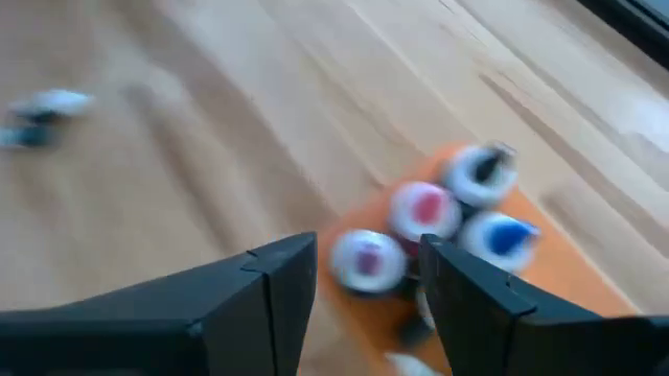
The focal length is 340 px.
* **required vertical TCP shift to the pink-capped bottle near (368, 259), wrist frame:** Down 2.8 centimeters.
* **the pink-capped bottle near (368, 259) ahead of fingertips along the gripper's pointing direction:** 3.6 centimeters.
